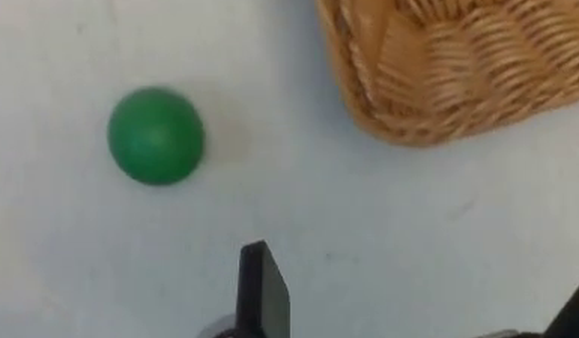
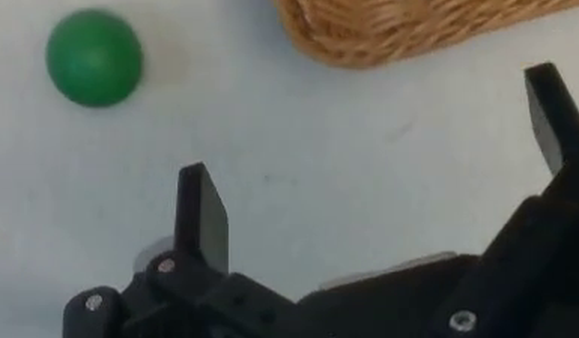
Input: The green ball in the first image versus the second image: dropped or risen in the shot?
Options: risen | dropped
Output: dropped
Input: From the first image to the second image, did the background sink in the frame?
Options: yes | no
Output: no
